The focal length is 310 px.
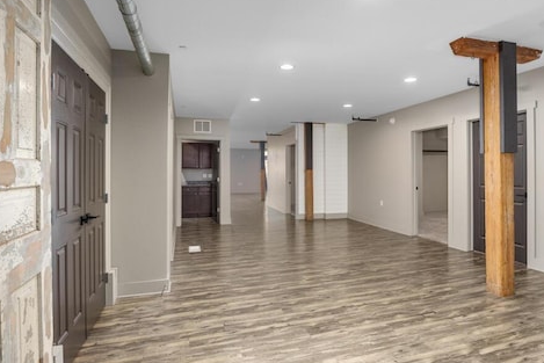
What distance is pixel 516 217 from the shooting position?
4377mm

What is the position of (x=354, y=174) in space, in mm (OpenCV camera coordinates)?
(2204, -193, 8289)

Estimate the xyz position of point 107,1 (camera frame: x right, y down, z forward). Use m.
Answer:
(-1.23, -1.35, 2.36)

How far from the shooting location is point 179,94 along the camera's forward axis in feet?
17.2

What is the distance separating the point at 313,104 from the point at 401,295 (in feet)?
12.9

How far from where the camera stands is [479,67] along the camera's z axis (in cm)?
349

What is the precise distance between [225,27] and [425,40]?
1940mm

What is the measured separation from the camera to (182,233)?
6.76 meters

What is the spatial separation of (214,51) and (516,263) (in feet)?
16.1

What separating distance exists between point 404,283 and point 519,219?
7.10ft

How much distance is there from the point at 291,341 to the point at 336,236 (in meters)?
4.07

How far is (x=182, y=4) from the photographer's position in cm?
241

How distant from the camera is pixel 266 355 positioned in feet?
7.49

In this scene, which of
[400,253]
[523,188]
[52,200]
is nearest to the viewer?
[52,200]

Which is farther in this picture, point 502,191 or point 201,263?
point 201,263

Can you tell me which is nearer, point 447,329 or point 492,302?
point 447,329

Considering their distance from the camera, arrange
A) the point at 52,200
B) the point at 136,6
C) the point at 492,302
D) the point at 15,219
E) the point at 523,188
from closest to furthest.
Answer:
the point at 15,219, the point at 52,200, the point at 136,6, the point at 492,302, the point at 523,188

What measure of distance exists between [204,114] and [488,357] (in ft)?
20.7

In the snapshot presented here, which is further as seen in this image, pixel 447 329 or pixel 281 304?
pixel 281 304

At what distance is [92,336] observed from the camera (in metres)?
2.55

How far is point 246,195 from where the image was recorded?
16.0 meters

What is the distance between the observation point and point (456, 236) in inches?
206

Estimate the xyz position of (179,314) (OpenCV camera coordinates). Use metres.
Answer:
(-0.85, 1.22, 2.94)
